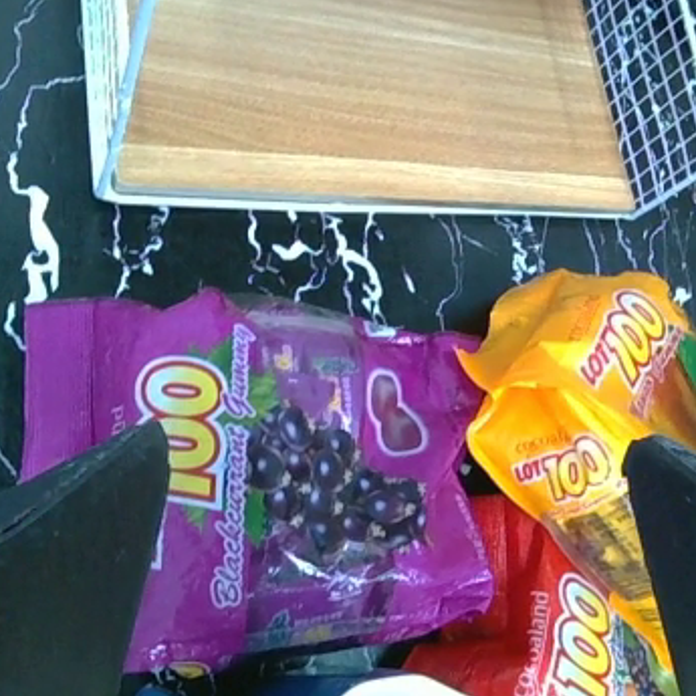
the orange bag seen at column 612, row 404 left-right relation to gripper:
right
the orange bag seen at column 612, row 404 z-depth:
31.5 centimetres
